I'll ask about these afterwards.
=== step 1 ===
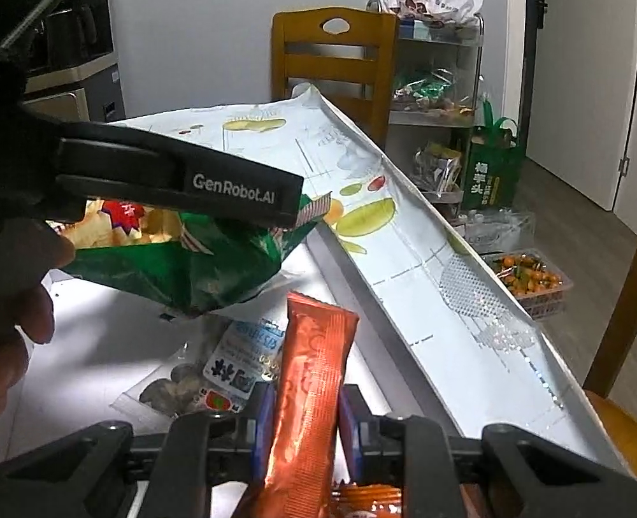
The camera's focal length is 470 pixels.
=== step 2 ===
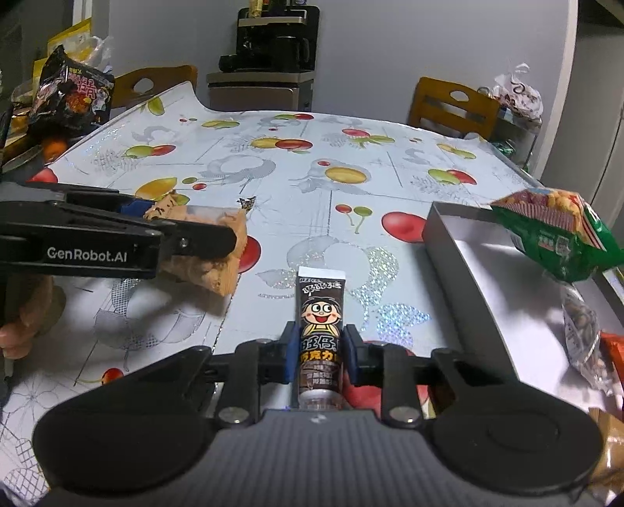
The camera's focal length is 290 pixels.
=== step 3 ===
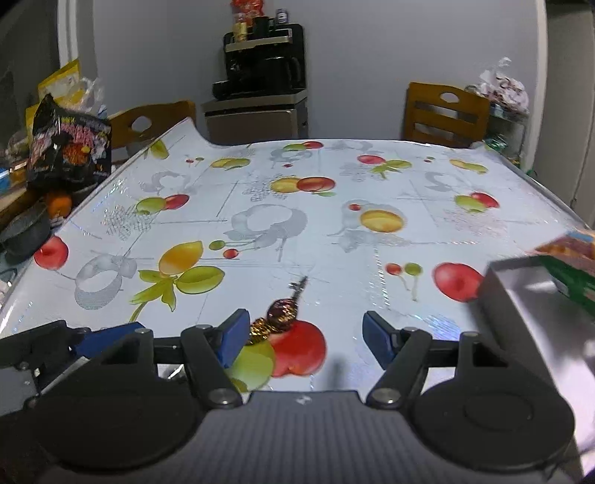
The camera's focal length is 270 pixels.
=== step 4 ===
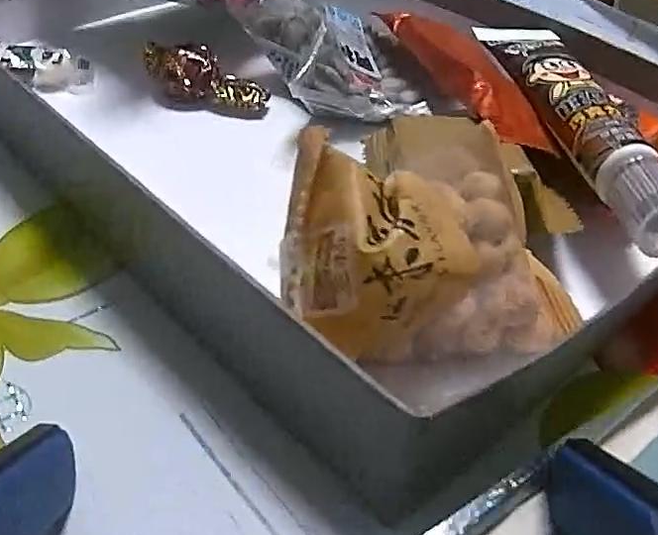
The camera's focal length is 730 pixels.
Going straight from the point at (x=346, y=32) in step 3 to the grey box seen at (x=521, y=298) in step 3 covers 137.7 cm.
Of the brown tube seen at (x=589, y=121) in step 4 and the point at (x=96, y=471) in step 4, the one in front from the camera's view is the point at (x=96, y=471) in step 4.
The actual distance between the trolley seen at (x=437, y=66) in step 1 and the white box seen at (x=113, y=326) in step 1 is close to 140.2 cm.
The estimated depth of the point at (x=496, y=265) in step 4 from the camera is 16.7 cm.
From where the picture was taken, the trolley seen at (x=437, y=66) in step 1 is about 139.7 cm away.
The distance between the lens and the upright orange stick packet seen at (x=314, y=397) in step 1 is 13.0 cm.
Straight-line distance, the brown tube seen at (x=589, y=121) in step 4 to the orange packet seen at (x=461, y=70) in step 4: 5.4 cm.
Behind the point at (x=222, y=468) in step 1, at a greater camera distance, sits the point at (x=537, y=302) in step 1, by 133.5 cm.
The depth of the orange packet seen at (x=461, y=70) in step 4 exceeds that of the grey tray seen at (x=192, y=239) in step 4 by 8.7 cm.
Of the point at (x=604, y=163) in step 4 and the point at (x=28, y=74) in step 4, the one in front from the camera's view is the point at (x=604, y=163) in step 4.
